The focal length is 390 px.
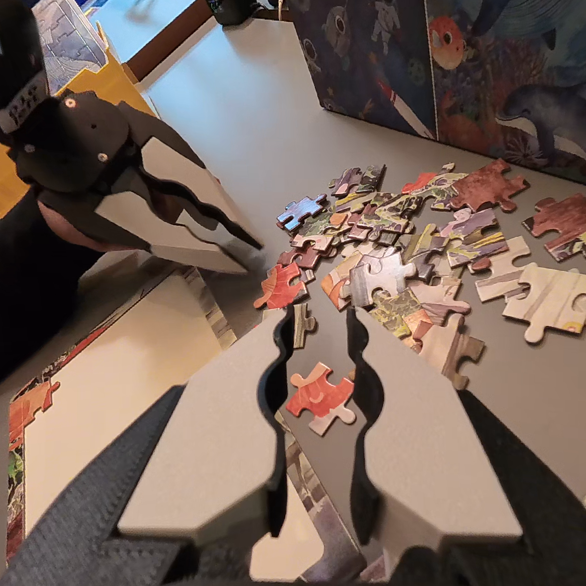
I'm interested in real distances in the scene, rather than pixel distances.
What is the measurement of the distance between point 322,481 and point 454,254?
14.5 centimetres

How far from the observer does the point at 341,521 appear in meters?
0.166

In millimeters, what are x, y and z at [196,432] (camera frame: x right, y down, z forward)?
(-20, 30, 80)

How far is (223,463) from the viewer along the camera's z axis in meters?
0.072

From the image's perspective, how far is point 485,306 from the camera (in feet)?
0.642

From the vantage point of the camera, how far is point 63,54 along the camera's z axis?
641 millimetres

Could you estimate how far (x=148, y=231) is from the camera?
0.272 m

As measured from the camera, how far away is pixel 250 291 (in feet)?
0.970

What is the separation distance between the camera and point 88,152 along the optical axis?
0.912 feet

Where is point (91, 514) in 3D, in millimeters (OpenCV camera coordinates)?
(-34, 38, 64)

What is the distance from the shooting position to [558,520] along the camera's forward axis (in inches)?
2.23

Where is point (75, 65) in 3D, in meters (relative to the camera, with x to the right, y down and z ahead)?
(-0.301, -0.308, 0.629)

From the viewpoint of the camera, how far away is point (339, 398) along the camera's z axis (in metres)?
0.205
